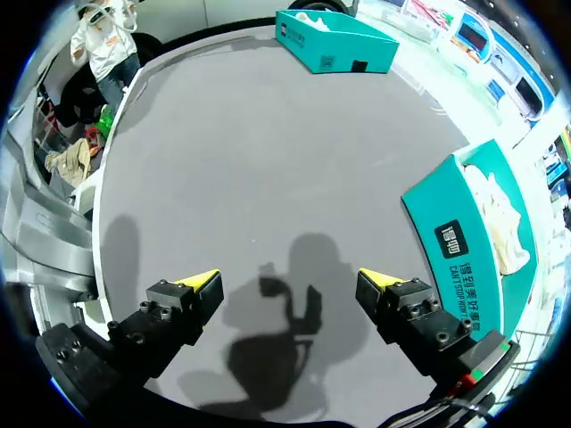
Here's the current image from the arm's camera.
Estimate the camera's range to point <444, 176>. It's roughly 19.0 cm from the lens.
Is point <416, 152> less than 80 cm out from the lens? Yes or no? yes
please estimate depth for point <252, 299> Estimated at 23.9 cm.
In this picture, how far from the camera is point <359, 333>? It's 22.1 cm away.
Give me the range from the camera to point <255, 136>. Its depth is about 33.7 cm.
